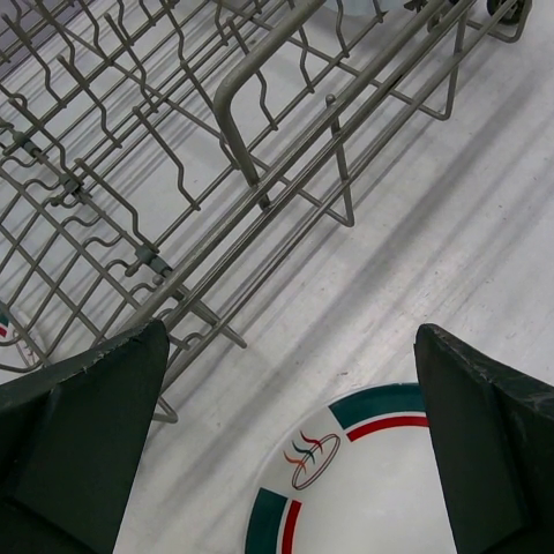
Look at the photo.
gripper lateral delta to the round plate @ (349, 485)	Right by 3.3 centimetres.
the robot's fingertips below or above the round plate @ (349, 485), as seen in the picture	Above.
